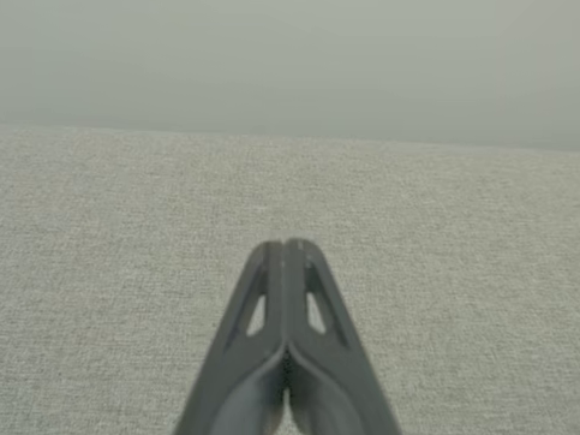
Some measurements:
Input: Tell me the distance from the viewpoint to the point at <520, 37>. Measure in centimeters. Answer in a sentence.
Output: Relative to the camera, the point at <520, 37> sits at a depth of 64.7 cm.
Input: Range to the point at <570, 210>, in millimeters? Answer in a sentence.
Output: The point at <570, 210> is at a depth of 385 mm.
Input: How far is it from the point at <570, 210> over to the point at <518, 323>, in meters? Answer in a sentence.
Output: A straight line from the point at <570, 210> to the point at <518, 323> would be 0.131 m long.
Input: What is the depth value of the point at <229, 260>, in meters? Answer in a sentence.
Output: Relative to the camera, the point at <229, 260> sits at a depth of 0.311 m.
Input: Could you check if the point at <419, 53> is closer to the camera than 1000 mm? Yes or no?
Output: yes
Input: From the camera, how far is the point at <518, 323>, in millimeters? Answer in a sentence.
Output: The z-distance from the camera to the point at <518, 323> is 289 mm.
